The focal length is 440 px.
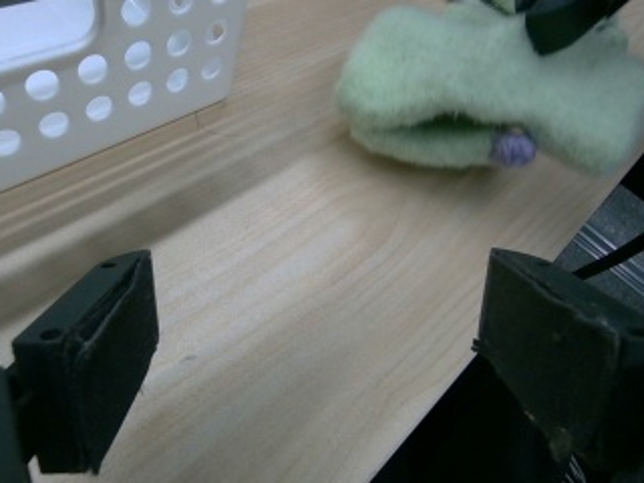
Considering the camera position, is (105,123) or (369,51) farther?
(369,51)

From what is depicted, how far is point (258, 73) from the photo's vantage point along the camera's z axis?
0.652 feet

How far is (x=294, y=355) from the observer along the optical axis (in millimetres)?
131

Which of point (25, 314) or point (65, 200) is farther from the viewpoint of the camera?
point (65, 200)

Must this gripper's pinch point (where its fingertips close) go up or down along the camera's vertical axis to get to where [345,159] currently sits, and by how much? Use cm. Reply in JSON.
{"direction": "up", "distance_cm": 4.0}

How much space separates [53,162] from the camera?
0.137 m

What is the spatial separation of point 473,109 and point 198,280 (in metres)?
0.109

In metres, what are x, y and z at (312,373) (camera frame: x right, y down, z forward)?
(-0.003, 0.039, 0.129)

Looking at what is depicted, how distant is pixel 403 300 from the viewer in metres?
0.153

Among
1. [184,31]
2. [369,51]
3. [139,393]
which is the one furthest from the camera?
[369,51]

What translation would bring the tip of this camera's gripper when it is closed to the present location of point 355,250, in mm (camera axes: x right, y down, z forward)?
(11, -3, 46)

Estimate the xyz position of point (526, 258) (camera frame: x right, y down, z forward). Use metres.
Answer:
(0.040, 0.003, 0.090)

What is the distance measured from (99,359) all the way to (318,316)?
8.2cm

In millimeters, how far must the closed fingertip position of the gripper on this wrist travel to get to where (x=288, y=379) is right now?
37

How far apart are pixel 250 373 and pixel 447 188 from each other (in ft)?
0.385

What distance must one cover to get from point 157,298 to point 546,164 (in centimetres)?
19.2

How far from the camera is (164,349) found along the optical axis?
4.72 inches

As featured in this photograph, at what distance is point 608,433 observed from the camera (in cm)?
6.3

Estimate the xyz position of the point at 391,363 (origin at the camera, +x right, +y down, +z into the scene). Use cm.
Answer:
(2.1, 3.8, 13.9)

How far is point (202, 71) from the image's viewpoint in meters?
0.156

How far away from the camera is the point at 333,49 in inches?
8.86

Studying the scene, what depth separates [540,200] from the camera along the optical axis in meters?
0.204

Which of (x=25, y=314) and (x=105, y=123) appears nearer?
(x=25, y=314)

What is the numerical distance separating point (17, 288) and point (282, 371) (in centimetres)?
8.0

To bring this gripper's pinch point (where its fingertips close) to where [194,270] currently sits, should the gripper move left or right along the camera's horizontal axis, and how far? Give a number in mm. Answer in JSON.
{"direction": "left", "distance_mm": 41}

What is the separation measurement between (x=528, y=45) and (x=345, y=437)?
0.139 metres

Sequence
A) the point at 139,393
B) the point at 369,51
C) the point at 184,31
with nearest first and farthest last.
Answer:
the point at 139,393 < the point at 184,31 < the point at 369,51
